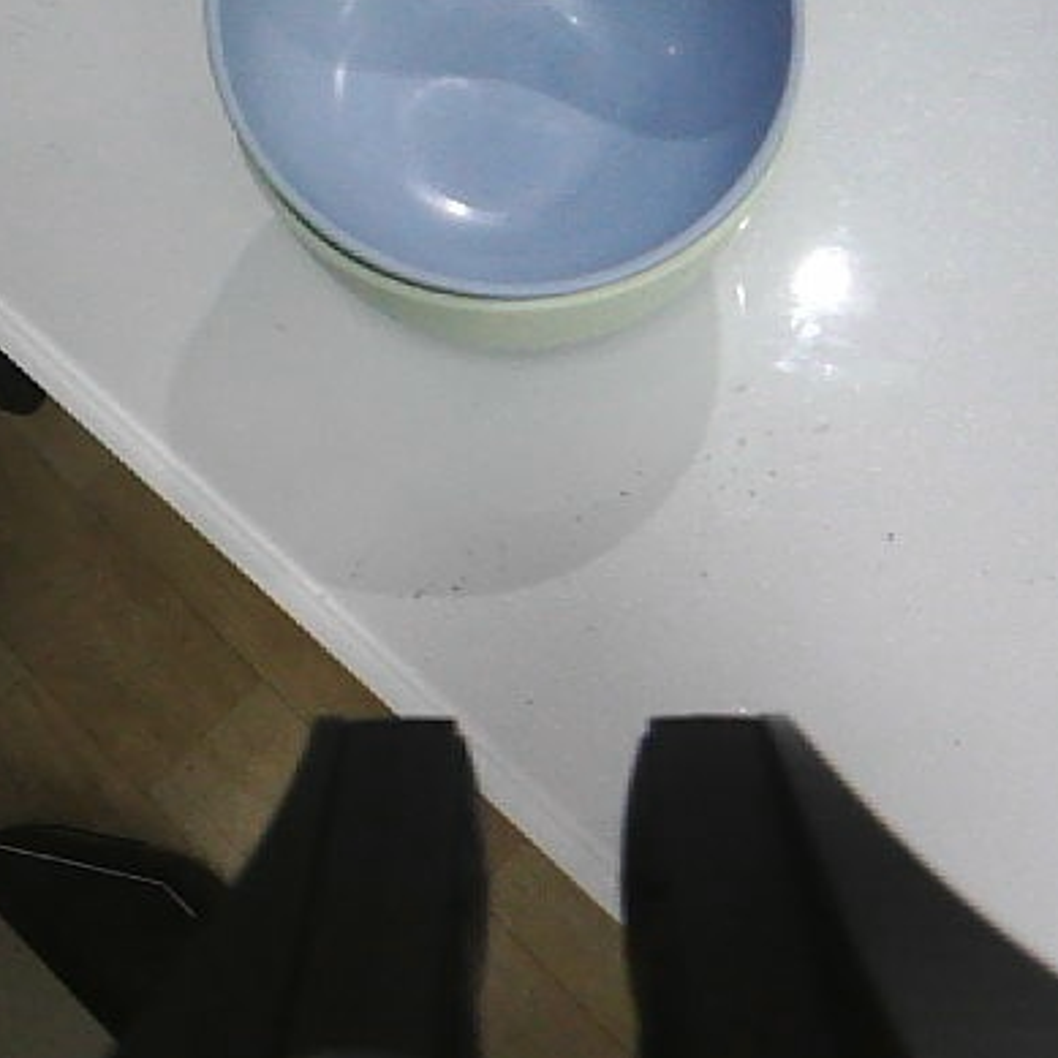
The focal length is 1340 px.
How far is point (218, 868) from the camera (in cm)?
106.0
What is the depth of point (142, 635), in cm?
114.0
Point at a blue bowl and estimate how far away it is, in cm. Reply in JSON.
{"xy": [507, 55], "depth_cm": 35.8}
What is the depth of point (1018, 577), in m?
0.32
